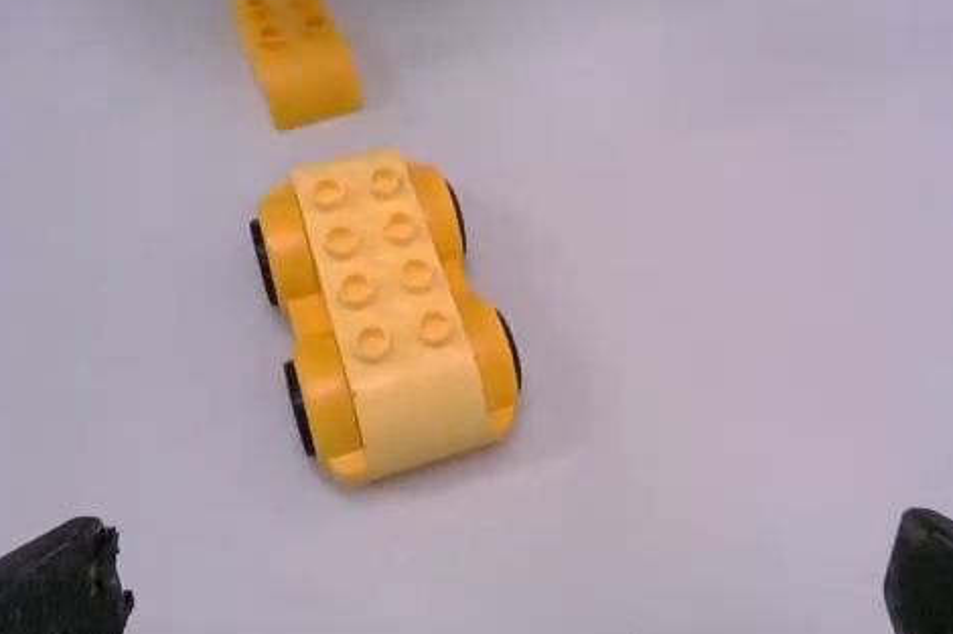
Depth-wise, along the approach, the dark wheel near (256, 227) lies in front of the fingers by 13.8 centimeters.
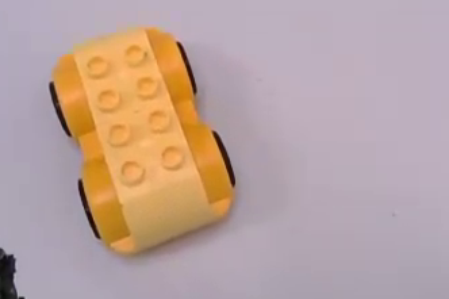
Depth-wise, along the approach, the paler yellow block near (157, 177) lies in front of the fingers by 9.4 centimeters.
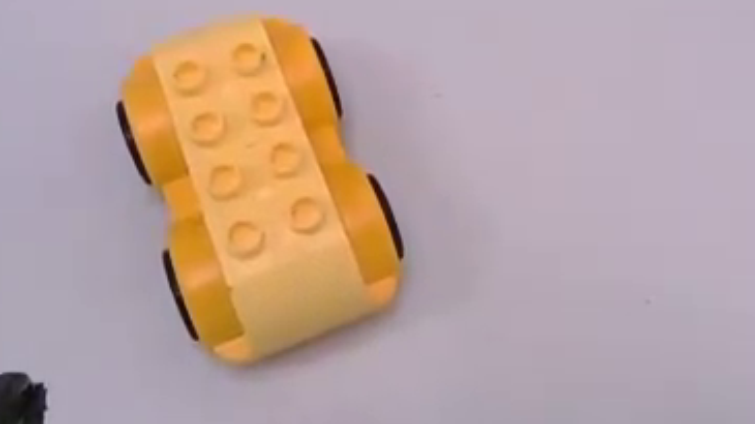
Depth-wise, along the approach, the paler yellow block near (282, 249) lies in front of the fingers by 9.5 centimeters.
